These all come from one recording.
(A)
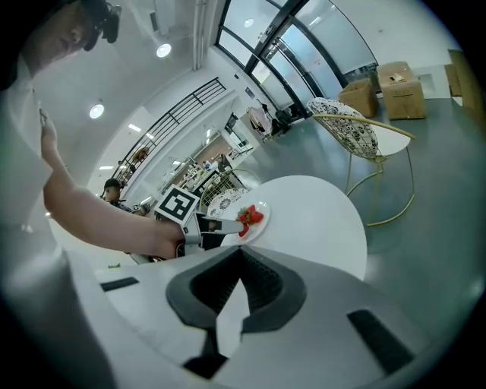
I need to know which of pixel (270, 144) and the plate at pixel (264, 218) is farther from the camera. pixel (270, 144)
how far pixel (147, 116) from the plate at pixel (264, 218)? 5.7 m
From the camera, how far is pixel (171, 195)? 0.2 m
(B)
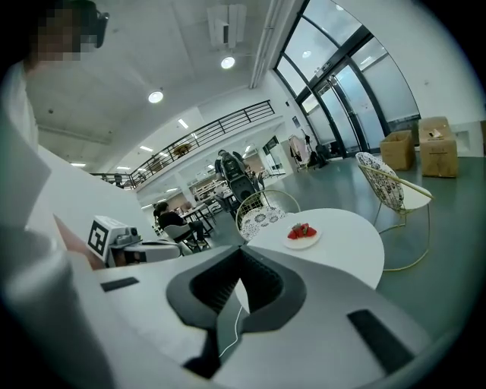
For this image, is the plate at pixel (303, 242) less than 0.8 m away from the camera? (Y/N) Y
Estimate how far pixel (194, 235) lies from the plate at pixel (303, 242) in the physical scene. 2.4 m
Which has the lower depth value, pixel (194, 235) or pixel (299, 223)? pixel (299, 223)
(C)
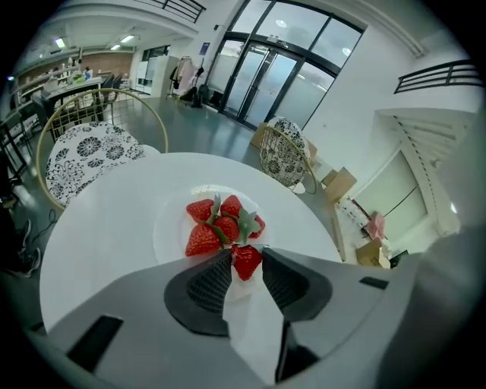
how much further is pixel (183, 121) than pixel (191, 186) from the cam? 2.0 m
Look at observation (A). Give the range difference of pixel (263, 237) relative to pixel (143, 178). -3.4 m
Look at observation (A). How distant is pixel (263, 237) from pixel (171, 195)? 0.2 m
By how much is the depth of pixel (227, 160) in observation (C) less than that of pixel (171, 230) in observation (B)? 1.5 m
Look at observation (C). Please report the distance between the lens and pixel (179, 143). 1.7 m
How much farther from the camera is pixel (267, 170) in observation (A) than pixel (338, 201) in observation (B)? 1.0 m
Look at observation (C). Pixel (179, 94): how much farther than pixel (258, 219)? 2.5 m
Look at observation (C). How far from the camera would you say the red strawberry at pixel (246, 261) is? 0.1 m
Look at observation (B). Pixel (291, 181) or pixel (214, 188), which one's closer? pixel (291, 181)
